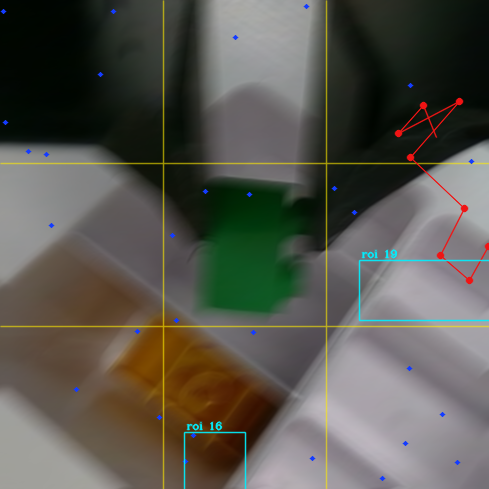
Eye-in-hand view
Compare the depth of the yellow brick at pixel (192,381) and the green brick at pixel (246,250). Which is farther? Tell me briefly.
The farther one is the yellow brick.

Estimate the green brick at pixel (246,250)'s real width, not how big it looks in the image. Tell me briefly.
roughly 21 millimetres

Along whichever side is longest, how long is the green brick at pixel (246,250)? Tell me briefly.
I'd guess 35 millimetres.

